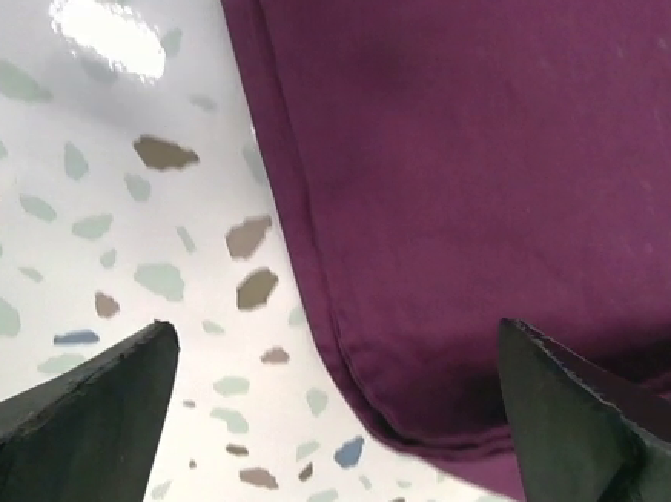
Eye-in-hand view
**Question:** How far must the end effector move forward until its tips are level with the fabric located at <561, 114> in millimetres?
**Answer:** 81

**Question:** Which way to the fabric located at <561, 114> from the tool tip, left or right?
**Answer:** right

